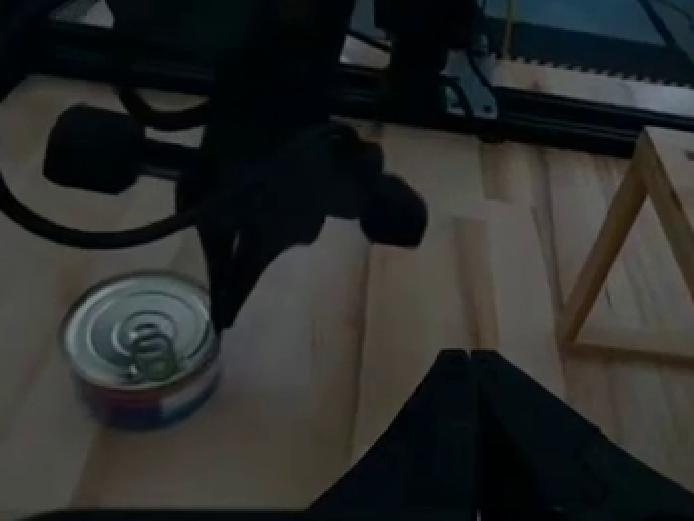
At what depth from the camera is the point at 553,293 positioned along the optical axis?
476mm

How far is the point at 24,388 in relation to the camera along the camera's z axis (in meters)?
0.38

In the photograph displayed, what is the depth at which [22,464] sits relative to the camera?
0.35 metres

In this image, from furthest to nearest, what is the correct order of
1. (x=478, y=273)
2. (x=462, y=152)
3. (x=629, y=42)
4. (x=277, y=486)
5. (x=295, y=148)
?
(x=629, y=42) > (x=462, y=152) > (x=478, y=273) > (x=277, y=486) > (x=295, y=148)

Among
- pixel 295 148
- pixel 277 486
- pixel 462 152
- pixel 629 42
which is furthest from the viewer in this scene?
pixel 629 42

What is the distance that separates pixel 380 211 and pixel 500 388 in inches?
10.23

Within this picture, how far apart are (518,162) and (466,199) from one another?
0.300 ft

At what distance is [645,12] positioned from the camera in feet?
9.87

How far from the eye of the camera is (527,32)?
2.68 metres

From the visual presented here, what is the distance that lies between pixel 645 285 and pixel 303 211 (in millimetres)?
323

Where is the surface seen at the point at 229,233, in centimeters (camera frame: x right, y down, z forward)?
(-6.0, -1.4, 34.4)

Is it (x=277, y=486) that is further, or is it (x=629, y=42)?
(x=629, y=42)

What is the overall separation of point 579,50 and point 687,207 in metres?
2.61

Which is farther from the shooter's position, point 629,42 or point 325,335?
point 629,42

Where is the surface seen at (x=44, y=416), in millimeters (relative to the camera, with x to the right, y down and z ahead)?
(-164, 86, 369)

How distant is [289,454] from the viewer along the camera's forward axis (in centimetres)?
36.3

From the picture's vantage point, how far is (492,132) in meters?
0.62

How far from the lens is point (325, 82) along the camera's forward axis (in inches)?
12.23

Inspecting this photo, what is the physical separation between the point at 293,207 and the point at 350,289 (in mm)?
175

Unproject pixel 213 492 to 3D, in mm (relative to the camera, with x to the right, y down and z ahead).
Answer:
(-68, 121, 343)

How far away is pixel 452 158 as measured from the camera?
60.0cm

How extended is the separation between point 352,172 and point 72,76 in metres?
0.44

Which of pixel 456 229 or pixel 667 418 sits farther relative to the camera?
pixel 456 229
